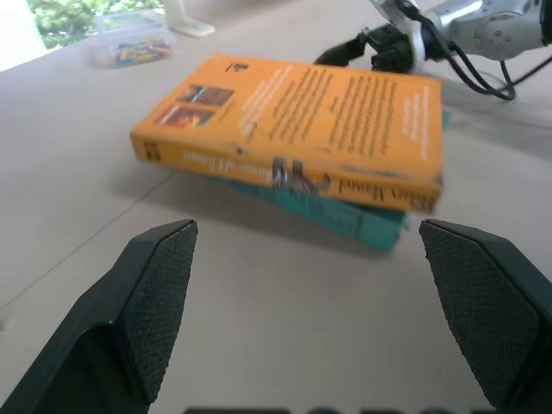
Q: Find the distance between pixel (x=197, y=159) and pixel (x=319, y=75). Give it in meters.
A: The distance is about 0.147 meters.
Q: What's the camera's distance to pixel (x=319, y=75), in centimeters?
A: Pixel (x=319, y=75) sits about 31.6 centimeters away.
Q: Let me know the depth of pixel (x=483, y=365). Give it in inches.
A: That's 2.8 inches.
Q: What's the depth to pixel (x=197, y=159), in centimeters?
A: Pixel (x=197, y=159) sits about 25.4 centimeters away.
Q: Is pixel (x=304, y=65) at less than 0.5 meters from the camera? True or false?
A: true
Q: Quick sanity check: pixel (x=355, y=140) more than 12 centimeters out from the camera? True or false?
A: true
